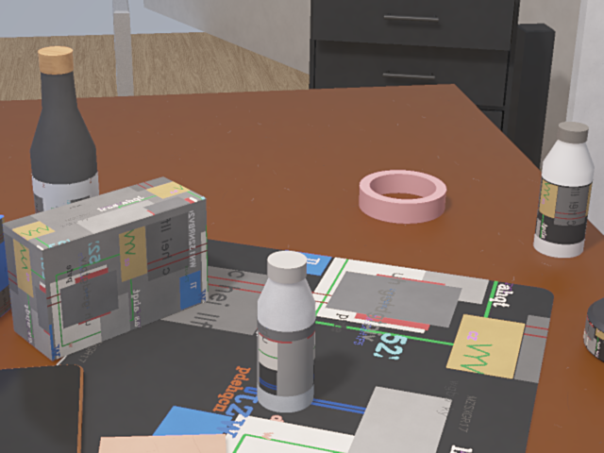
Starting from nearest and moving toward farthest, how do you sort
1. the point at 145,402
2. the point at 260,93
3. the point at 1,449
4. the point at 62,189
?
the point at 1,449 < the point at 145,402 < the point at 62,189 < the point at 260,93

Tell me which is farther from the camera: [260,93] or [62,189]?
[260,93]

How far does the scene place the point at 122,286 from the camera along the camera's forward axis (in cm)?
95.8

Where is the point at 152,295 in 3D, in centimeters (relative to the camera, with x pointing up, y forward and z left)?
(-6.2, 98.5, 13.4)

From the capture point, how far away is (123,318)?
0.970m

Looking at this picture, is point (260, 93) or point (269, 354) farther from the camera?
point (260, 93)

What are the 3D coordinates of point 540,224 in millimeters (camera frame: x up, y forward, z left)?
(2, 1139, -248)

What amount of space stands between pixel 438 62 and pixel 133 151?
1.580 meters

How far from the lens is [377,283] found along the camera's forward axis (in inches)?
42.26

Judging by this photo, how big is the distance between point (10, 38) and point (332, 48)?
290.5 cm

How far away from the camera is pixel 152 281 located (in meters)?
0.979

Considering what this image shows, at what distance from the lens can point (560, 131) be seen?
3.612 ft

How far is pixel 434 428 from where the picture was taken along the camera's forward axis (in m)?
0.854

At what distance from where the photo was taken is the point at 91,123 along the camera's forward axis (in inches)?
58.62

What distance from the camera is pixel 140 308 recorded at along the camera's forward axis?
38.58 inches

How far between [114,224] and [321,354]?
0.210 m

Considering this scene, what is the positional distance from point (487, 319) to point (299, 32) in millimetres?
3938

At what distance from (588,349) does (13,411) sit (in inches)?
19.25

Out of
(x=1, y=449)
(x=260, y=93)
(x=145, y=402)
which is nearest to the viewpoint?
(x=1, y=449)

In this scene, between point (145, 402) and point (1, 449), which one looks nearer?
point (1, 449)

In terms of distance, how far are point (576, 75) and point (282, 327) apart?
1772mm

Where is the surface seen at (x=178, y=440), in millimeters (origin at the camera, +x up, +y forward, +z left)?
(-161, 825, 93)

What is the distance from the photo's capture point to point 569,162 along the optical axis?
109.8cm
